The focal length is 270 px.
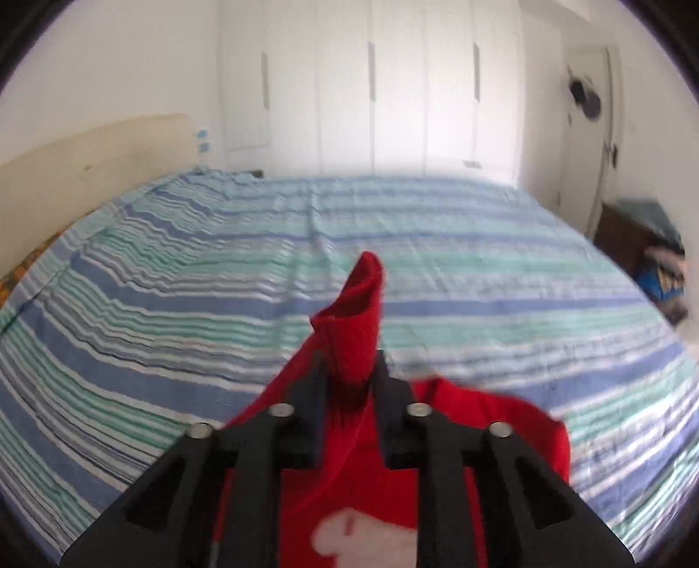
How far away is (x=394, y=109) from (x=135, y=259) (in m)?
1.695

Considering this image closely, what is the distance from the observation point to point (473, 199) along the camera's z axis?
2.958 ft

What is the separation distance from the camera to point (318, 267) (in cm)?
58.7

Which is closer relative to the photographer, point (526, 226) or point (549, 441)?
point (549, 441)

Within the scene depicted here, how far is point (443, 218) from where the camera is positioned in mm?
759

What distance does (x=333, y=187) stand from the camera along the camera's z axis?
3.480 ft

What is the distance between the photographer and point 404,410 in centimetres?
8.0

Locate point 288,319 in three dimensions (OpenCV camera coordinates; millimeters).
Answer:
(-100, 45, 456)

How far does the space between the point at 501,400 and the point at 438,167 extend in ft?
5.907

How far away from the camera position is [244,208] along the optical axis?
0.933 m

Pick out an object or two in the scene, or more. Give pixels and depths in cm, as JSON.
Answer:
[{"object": "bed", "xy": [175, 271], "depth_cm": 59.2}]

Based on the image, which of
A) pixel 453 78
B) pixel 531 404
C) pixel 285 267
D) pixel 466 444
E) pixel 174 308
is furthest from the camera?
pixel 453 78

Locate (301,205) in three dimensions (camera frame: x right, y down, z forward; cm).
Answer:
(-15.8, -30.8, 90.6)

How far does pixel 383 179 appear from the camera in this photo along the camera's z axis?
1114 mm

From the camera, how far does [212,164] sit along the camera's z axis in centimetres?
171.7

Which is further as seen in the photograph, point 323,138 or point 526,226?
point 323,138

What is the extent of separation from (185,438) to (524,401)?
37.2cm

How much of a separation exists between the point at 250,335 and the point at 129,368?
9.70 inches
